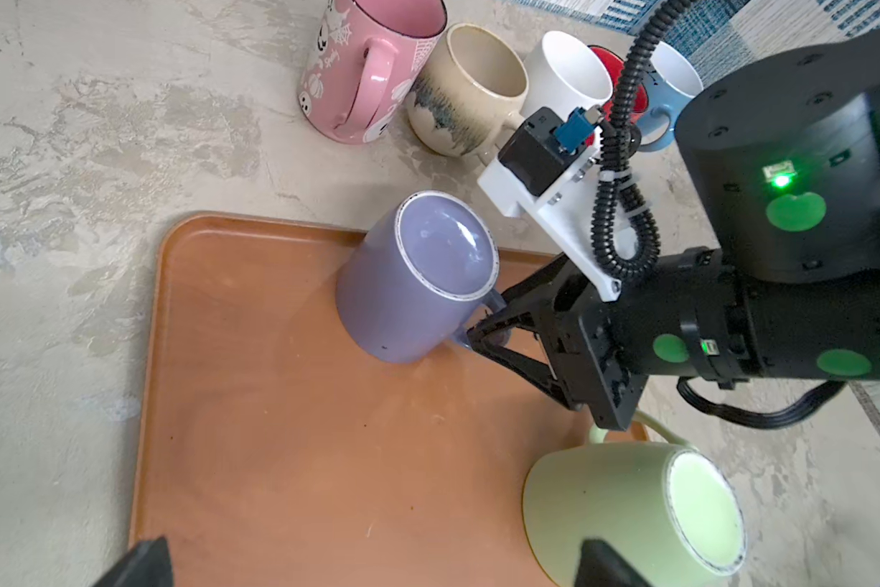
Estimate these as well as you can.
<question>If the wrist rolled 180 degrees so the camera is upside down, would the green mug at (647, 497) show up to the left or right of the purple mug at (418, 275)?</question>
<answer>Left</answer>
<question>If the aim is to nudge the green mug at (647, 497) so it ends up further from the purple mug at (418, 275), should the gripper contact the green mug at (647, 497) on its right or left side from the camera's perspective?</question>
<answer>Left</answer>
